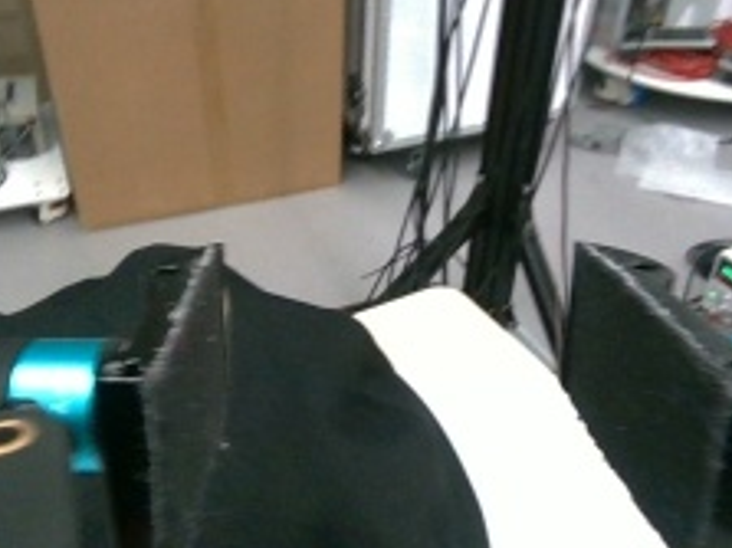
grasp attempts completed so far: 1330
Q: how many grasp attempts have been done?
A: 1330 grasp attempts
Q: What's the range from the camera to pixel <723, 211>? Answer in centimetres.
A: 208 cm
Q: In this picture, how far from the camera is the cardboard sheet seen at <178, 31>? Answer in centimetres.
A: 168 cm
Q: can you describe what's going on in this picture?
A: it's a slightly blurry view past two dark gripper fingers, with black fabric and a white surface just beyond them. behind that there's a black stand with cables hanging around it, a big piece of brown cardboard and a grey floor. some equipment and red stuff sit on a white surface at the upper right.
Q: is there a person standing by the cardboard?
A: no, nobody's there.
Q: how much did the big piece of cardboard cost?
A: i can't tell its price from a photo.
